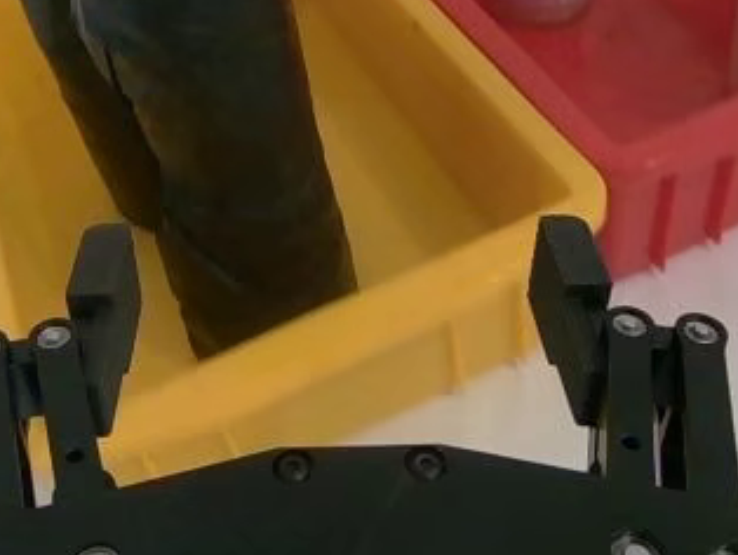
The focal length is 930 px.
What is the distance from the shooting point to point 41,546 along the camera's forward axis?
4.27 inches

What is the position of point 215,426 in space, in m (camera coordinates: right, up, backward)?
(-0.039, -0.037, -0.235)

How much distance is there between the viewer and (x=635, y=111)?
1.218 feet

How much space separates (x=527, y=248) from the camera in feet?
0.840

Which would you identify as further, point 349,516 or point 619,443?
point 619,443

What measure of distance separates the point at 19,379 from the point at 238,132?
0.344 feet

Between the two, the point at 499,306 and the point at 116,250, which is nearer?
the point at 116,250

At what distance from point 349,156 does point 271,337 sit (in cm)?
14.1

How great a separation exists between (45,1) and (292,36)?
91 mm

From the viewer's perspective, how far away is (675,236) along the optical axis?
1.047 ft

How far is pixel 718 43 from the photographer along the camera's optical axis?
38.9cm

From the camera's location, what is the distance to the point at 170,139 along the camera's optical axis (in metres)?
0.237

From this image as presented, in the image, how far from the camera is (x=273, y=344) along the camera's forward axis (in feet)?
0.799

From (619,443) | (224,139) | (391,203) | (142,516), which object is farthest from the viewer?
(391,203)

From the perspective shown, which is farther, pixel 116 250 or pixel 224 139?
pixel 224 139

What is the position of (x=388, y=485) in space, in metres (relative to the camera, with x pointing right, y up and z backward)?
(0.002, -0.025, -0.117)

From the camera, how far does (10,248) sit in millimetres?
285

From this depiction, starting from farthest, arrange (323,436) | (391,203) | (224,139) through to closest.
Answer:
1. (391,203)
2. (323,436)
3. (224,139)

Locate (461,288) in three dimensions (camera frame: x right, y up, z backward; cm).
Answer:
(2.4, -0.2, -25.0)

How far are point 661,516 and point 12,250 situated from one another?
0.229 metres

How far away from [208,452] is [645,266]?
168mm

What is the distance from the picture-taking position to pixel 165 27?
20.4 cm

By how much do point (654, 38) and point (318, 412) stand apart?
23.2 cm
